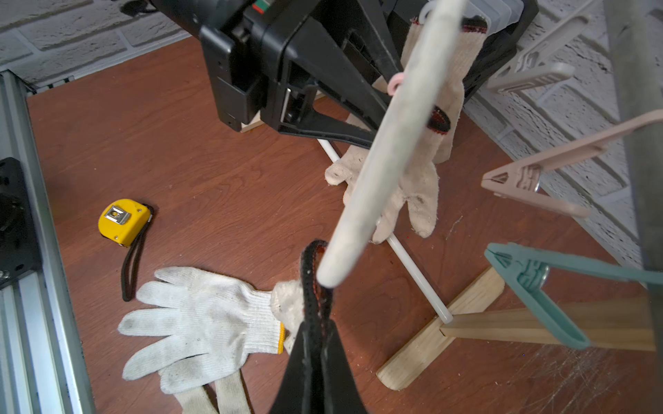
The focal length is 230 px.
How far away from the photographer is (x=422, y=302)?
32.6cm

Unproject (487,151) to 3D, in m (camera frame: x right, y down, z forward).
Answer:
(0.308, -0.088, 0.426)

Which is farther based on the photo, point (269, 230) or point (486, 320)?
point (269, 230)

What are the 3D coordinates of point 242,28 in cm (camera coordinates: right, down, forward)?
(-3.4, -7.2, 10.3)

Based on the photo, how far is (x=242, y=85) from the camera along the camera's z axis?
0.119 metres

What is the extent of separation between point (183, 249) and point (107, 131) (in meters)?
0.258

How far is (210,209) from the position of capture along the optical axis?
1.193 feet

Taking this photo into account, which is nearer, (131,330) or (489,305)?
(131,330)

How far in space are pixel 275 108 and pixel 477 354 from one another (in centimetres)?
37.6

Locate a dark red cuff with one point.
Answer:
[439,121]

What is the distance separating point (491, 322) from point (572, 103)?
33.3cm

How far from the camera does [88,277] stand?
321 mm

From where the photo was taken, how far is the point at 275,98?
5.01 inches

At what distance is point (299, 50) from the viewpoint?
106mm

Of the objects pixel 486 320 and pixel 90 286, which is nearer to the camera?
pixel 486 320

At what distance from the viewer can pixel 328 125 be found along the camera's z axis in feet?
0.468

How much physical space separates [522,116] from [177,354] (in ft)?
2.027

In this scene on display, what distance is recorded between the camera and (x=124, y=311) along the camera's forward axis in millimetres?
309
